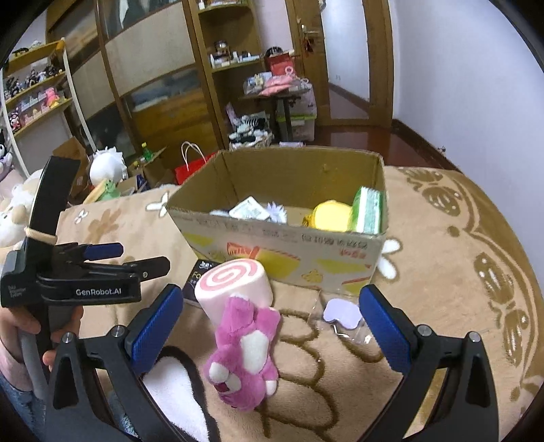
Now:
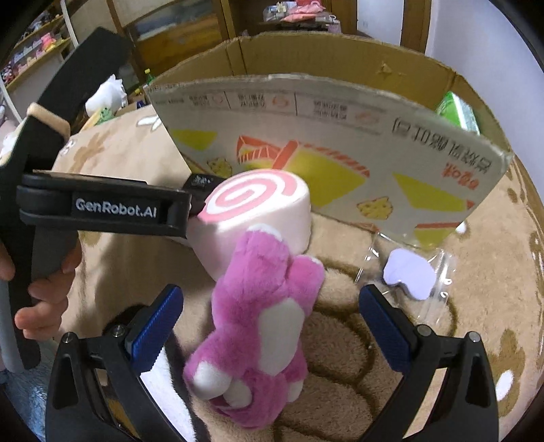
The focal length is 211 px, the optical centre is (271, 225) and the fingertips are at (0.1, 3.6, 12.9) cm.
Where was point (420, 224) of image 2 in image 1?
[344, 281]
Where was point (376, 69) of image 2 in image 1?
[319, 169]
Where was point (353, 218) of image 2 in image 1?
[303, 283]
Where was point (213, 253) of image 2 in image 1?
[213, 309]
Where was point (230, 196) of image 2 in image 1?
[220, 276]
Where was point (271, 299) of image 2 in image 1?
[245, 331]
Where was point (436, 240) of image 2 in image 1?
[359, 290]
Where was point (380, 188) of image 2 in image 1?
[309, 265]
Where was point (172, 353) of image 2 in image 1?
[193, 375]
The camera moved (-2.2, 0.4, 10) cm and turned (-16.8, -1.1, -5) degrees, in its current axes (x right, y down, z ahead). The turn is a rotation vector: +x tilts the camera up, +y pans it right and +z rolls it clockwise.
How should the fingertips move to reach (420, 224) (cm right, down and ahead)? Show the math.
Same point in image 1: (344, 281)
Lens distortion: too large to triangulate
Depth by eye ≈ 11.6 cm
Right of the camera ≈ 10.0 cm
Down from the camera ≈ -0.1 cm
Offset = (right, down, depth) - fingertips = (10.0, -0.1, 11.6) - (0.1, 3.6, 12.9) = (9.9, -3.7, -1.3) cm
Between the fingers? no
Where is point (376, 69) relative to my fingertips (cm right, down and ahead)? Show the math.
Same point in image 1: (319, 169)
Lens distortion: too large to triangulate
Depth by eye ≈ 14.6 cm
Right of the camera ≈ 10.4 cm
Down from the camera ≈ -15.5 cm
Offset = (right, down, depth) - fingertips = (10.4, -15.5, 14.6) - (0.1, 3.6, 12.9) = (10.3, -19.1, 1.7) cm
Between the fingers? no
